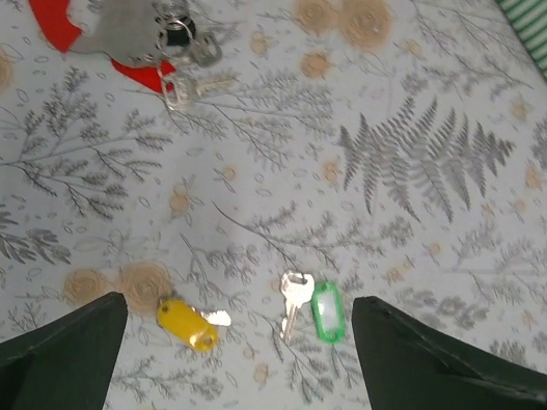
**Question:** To guard the bare silver key located at (297,284) against a sideways collision with the yellow key located at (176,316), on which side of the bare silver key located at (297,284) should a bumper go, right or left?
A: left
B: right
**Answer:** A

**Question:** In the camera image, is it false that the yellow key located at (176,316) isn't on the bare silver key located at (297,284)'s right?
A: no
B: yes
**Answer:** A

**Question:** To make the centring error on the green striped cloth located at (543,22) worse, should the camera be rotated left or right?
A: right
B: left
**Answer:** B

**Question:** In which direction, left or right, would the green striped cloth located at (543,22) travel across the frame if it were brought toward the middle?
A: right
B: left
**Answer:** B

